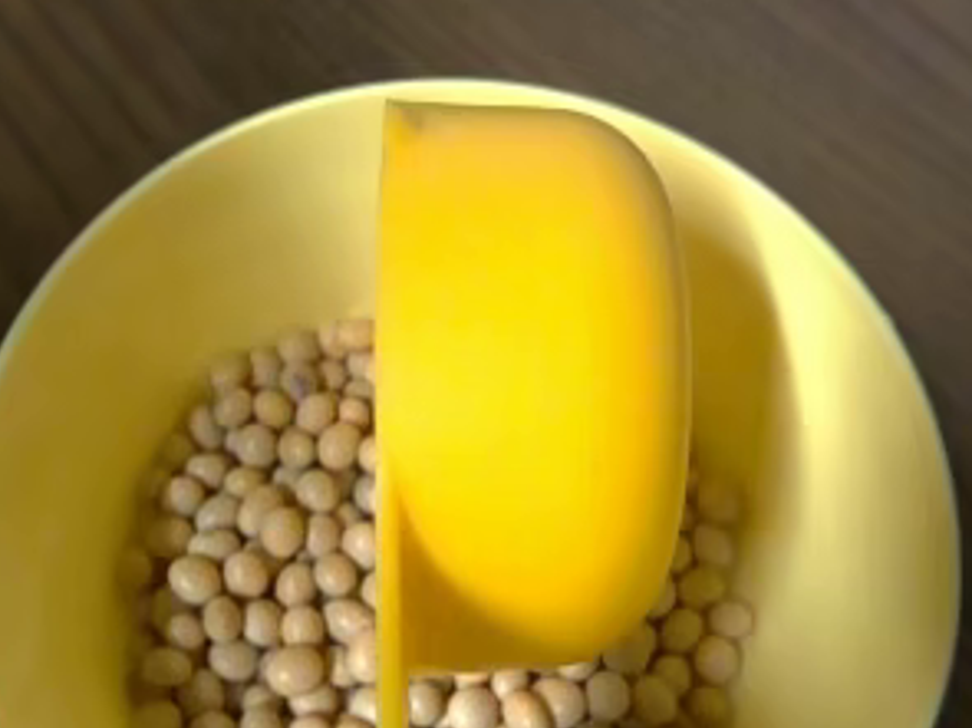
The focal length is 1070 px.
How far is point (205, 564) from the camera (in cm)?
15.7
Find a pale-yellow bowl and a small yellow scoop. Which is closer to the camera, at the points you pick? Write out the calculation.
Pale-yellow bowl: at (225, 258), depth: about 15.8 cm
Small yellow scoop: at (532, 308), depth: about 9.3 cm
Depths: 9.3 < 15.8
Closer to the camera: small yellow scoop
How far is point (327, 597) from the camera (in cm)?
15.9
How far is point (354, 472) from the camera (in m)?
0.167
